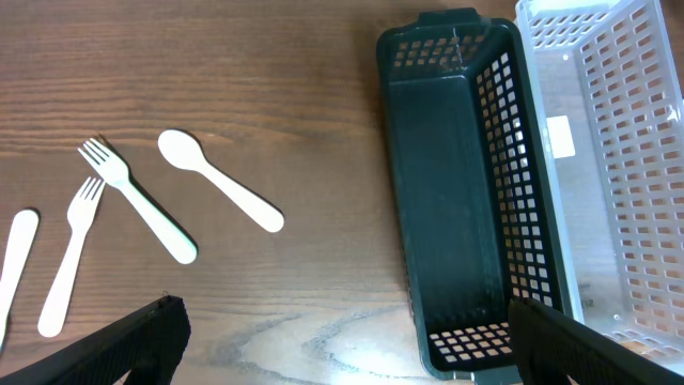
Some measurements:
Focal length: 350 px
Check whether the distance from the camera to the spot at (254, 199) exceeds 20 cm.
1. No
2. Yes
2.
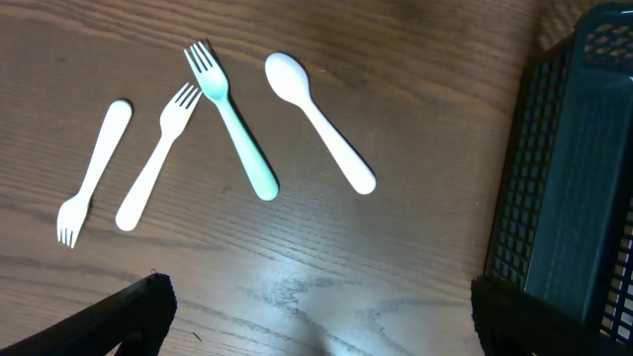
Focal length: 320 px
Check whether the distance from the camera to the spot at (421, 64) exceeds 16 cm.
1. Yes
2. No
1.
